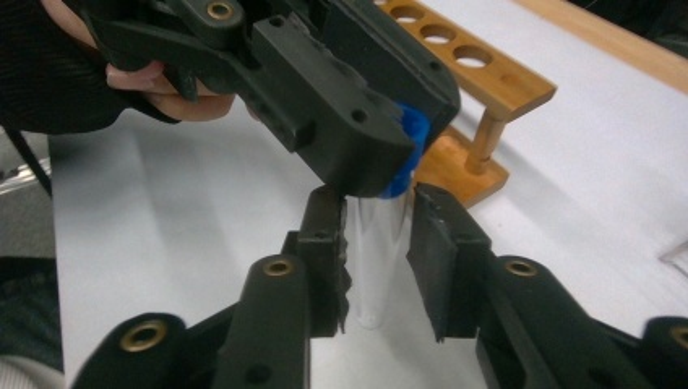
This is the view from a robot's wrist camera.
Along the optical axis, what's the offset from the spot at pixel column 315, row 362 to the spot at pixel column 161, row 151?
4 inches

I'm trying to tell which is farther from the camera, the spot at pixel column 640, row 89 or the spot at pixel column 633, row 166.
The spot at pixel column 640, row 89

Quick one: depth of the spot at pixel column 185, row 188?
10 inches

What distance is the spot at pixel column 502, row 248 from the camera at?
9 inches

